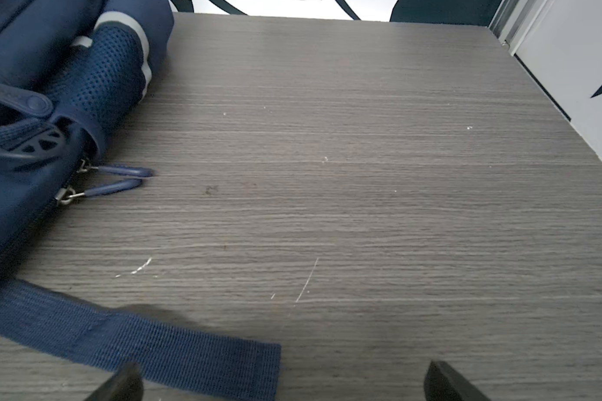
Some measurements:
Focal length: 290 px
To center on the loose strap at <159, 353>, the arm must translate left.
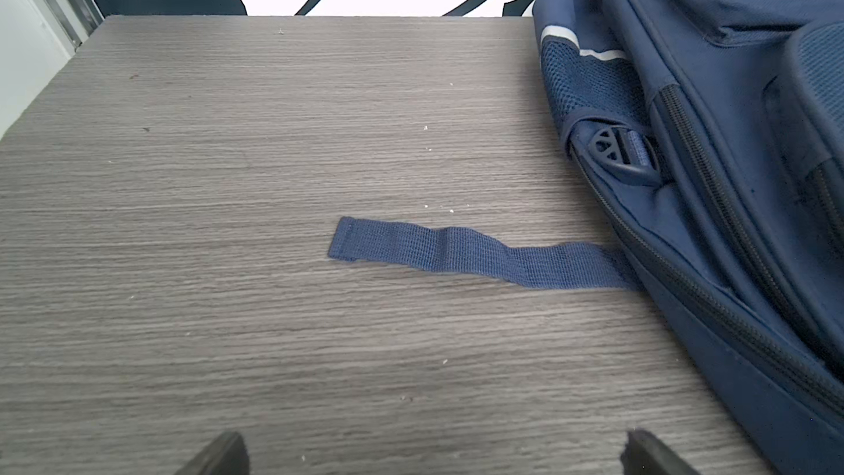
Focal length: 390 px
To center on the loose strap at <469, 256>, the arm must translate right.
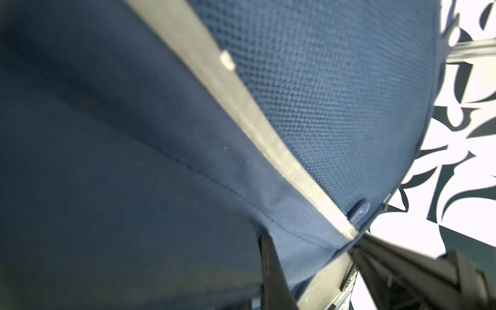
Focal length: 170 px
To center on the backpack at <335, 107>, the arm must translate right.
